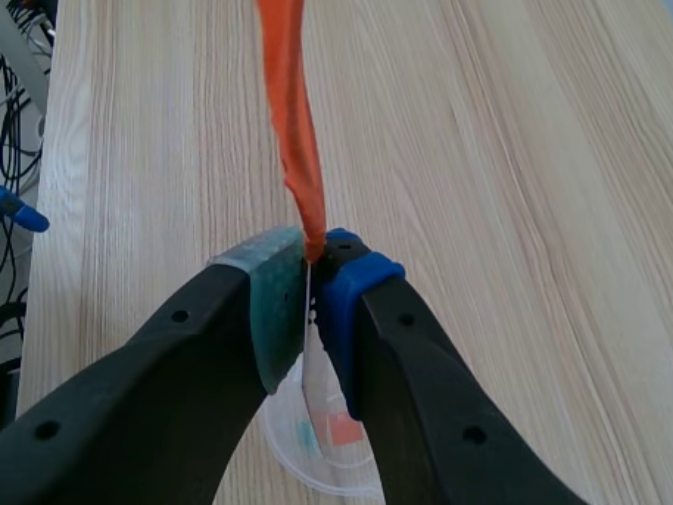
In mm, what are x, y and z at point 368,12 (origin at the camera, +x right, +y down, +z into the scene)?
(32, -234, 553)

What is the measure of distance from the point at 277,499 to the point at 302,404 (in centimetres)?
6.0

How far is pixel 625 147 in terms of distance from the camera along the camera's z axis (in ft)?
1.59

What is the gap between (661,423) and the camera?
14.96 inches

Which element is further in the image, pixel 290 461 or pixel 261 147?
pixel 261 147

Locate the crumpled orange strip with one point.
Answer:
(292, 77)

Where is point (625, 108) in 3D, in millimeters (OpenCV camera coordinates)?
(261, -131, 503)

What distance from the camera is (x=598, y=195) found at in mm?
462

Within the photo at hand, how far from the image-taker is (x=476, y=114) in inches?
19.62

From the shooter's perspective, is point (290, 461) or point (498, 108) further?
point (498, 108)

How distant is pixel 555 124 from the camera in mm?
494

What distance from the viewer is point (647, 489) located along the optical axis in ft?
1.19

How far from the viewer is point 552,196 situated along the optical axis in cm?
46.1

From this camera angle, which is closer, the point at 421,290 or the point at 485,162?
the point at 421,290

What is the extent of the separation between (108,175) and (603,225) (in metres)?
0.40

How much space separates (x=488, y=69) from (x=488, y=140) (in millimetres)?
82

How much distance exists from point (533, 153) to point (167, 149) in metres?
0.31

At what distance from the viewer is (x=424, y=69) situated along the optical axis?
0.52 metres
